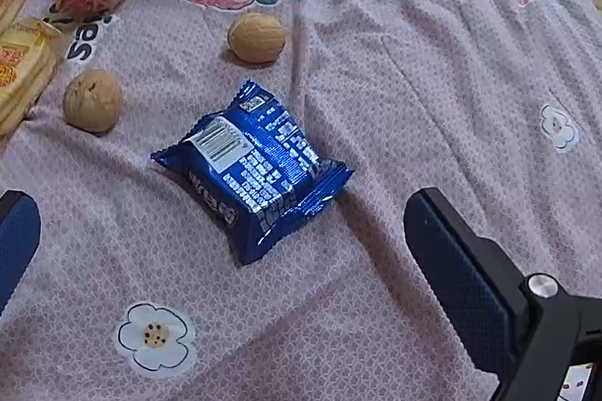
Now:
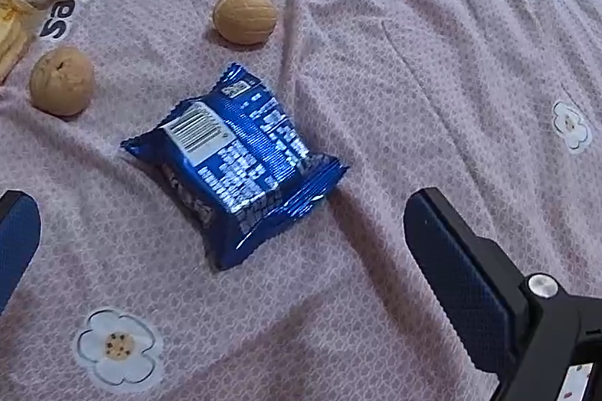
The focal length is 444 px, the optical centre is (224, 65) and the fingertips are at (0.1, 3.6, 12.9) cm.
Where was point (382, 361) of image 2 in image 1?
[389, 341]
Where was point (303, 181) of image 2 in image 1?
[314, 183]
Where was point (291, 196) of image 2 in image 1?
[304, 197]
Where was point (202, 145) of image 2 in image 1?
[224, 155]
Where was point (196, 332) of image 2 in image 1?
[224, 320]
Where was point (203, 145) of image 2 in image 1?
[225, 155]
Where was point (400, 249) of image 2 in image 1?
[401, 242]
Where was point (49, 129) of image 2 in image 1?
[83, 144]
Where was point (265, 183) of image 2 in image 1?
[281, 186]
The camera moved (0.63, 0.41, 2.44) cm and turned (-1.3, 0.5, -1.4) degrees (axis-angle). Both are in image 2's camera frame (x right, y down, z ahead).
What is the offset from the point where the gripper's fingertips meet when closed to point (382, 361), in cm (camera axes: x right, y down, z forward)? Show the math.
Match in image 1: (389, 341)
Lens distortion: too large to triangulate
Depth by eye ≈ 13.4 cm
Right of the camera ≈ 6.0 cm
Down from the camera ≈ 11.3 cm
Offset = (right, down, depth) − fingertips = (6.0, 11.3, 13.4) − (0.1, 3.6, 12.9) = (5.9, 7.7, 0.5) cm
If I closed now, would that point be between the fingertips? no
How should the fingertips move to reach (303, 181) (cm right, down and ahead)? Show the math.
Match in image 1: (314, 183)
Lens distortion: small
Corrected for the turn = (314, 183) rotated by (1.3, -0.5, 1.4) degrees = (307, 174)
Disparity in y = 174 − 181 = -7 px, too small to triangulate
Depth by eye ≈ 17.8 cm
Right of the camera ≈ 3.3 cm
Down from the camera ≈ 4.8 cm
Offset = (right, down, depth) − fingertips = (3.3, 4.8, 17.8) − (0.1, 3.6, 12.9) = (3.2, 1.2, 4.9) cm
If I closed now, would that point be between the fingertips? no
